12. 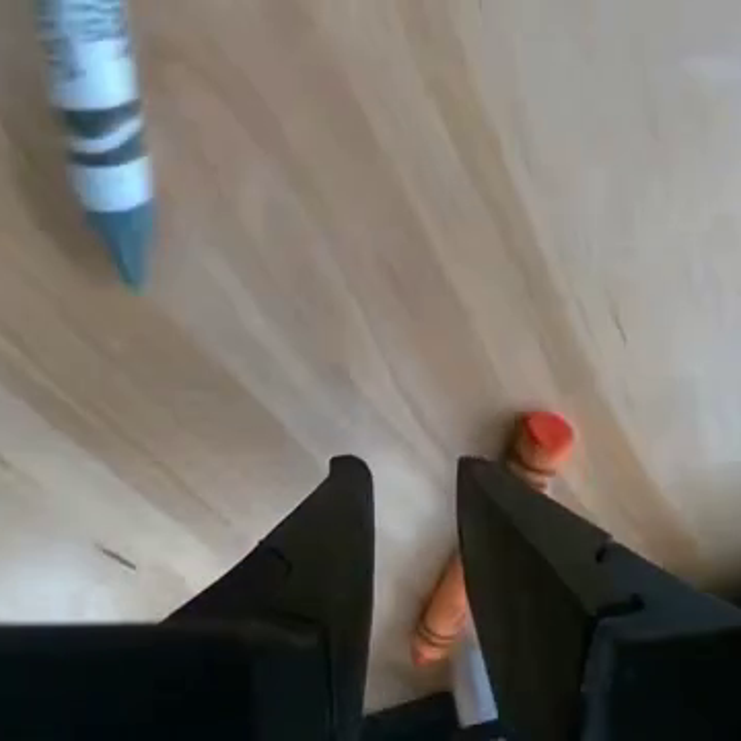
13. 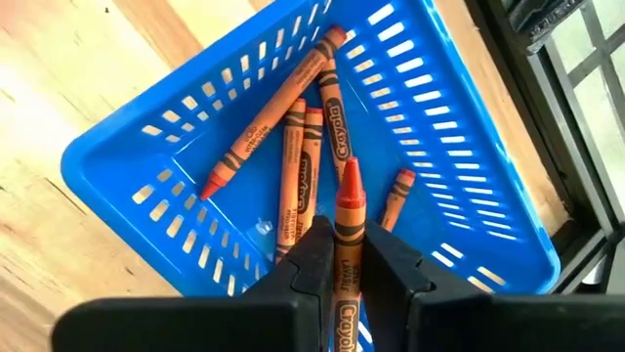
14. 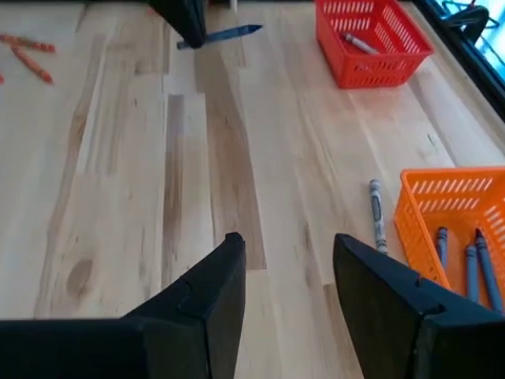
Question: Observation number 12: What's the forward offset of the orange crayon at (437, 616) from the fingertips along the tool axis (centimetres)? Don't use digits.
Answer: three centimetres

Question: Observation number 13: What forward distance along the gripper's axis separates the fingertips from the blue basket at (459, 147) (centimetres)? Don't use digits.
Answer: three centimetres

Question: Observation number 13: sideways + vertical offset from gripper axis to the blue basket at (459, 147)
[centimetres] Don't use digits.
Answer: right: five centimetres, then up: two centimetres

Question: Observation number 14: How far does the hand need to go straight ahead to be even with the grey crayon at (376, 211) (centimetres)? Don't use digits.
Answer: twenty centimetres

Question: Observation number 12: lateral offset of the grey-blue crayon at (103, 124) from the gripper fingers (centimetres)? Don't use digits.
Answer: left: four centimetres

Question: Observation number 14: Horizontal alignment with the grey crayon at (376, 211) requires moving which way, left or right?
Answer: right

